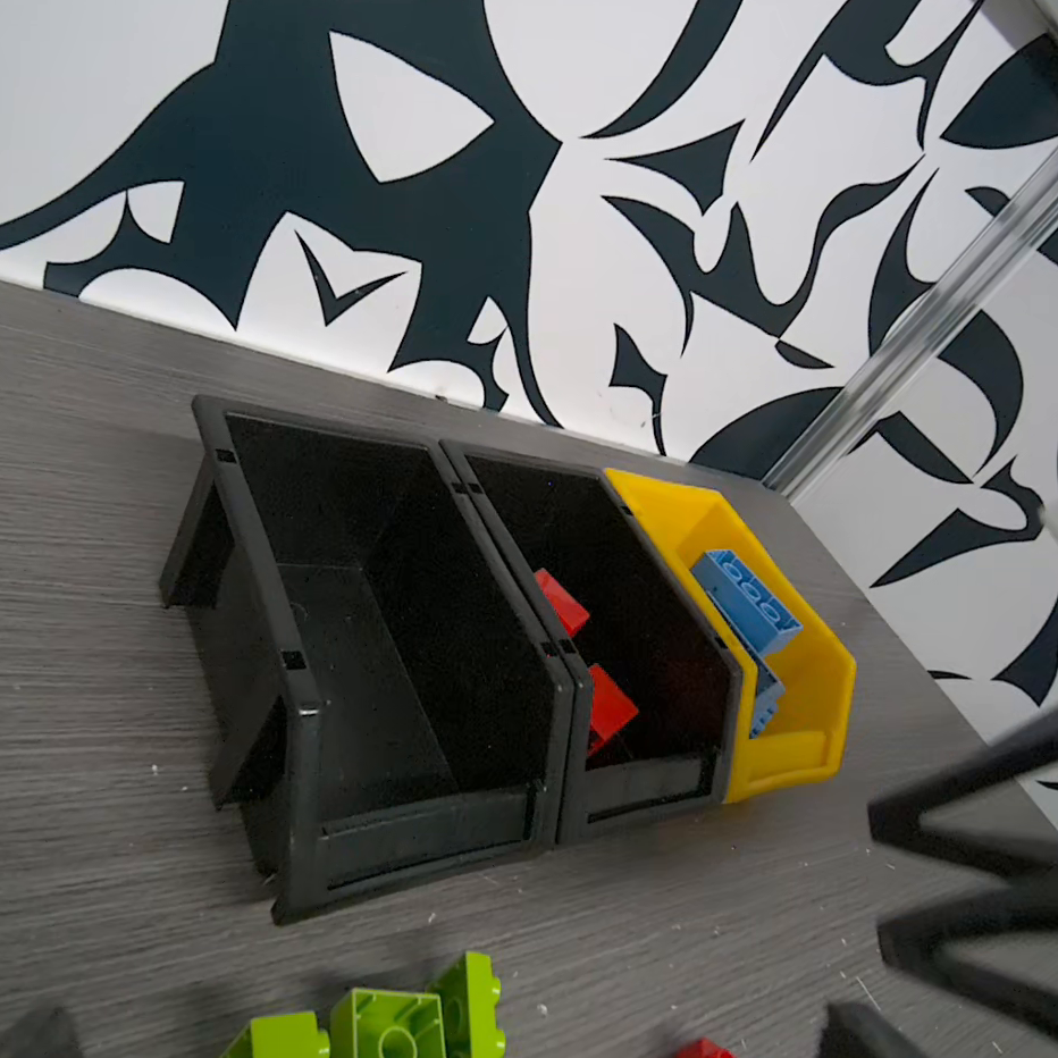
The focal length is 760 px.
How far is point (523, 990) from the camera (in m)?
0.295
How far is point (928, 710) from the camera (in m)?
0.682
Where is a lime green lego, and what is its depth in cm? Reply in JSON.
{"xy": [469, 987], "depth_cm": 24.8}
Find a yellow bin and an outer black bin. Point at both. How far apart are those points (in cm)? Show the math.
Yellow bin: pixel (689, 519), depth ≈ 50.1 cm
Outer black bin: pixel (379, 656), depth ≈ 37.1 cm
Offset in the image plane ≈ 21.0 cm
Depth offset = 50.1 − 37.1 = 13.0 cm
Straight-line distance = √(offset in the image plane² + depth offset²) = √(21.0² + 13.0²) = 24.7 cm
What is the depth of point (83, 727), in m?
0.276
